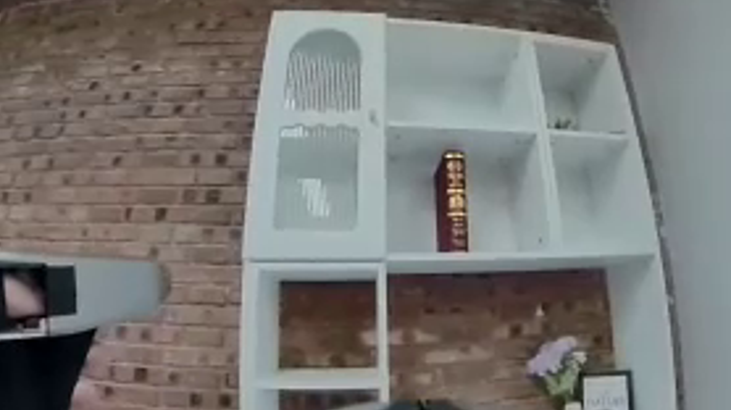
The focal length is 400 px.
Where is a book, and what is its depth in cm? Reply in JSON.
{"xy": [453, 201], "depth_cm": 95.4}
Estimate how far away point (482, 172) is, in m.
1.169
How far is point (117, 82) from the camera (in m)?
1.162
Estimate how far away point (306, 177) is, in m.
0.843
